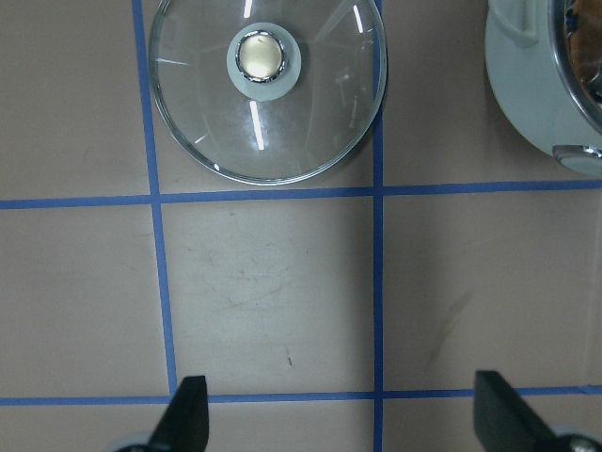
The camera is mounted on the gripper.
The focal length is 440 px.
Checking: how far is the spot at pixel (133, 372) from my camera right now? Approximately 50.8 centimeters
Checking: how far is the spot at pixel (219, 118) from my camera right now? Approximately 45.2 centimeters
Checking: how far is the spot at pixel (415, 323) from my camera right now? Approximately 49.0 centimeters
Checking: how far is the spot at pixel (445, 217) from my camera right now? Approximately 46.6 centimeters
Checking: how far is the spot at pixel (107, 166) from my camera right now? Approximately 46.3 centimeters
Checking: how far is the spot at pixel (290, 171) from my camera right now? Approximately 46.1 centimeters
